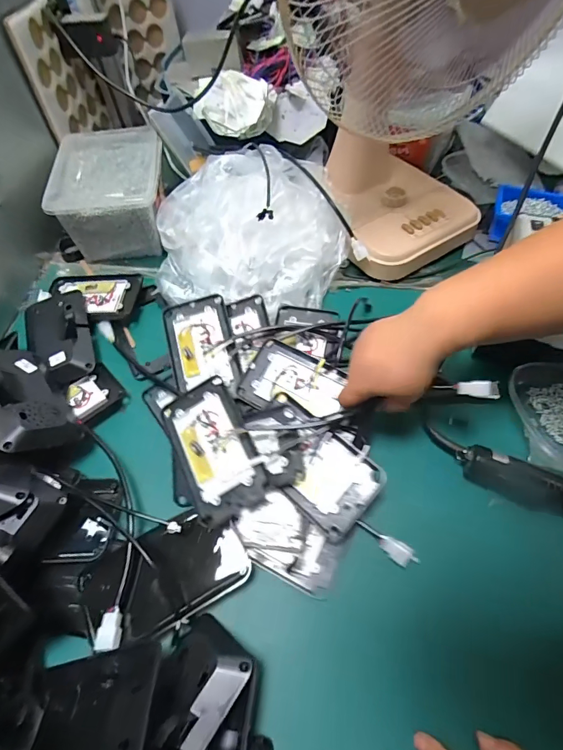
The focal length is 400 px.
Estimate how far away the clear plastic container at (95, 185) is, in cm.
67.3
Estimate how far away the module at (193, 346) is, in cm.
52.7
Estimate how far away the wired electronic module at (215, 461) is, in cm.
45.4
